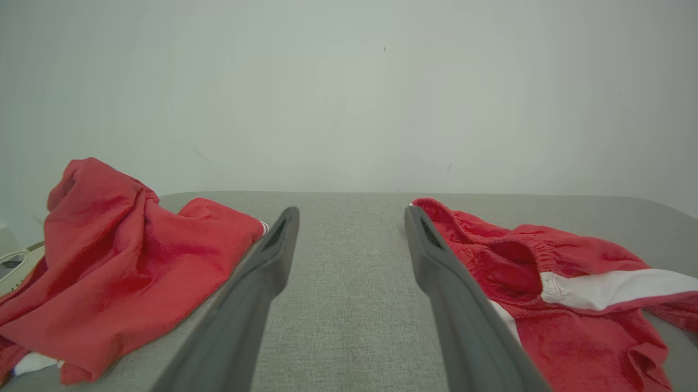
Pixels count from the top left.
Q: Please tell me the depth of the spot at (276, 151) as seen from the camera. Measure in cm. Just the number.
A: 58.5
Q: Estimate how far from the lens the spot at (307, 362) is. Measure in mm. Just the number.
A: 189
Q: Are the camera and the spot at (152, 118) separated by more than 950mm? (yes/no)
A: no
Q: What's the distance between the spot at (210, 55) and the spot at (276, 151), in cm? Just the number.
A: 22.0
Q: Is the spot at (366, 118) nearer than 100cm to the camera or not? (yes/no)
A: yes
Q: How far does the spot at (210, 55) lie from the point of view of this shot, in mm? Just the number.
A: 508
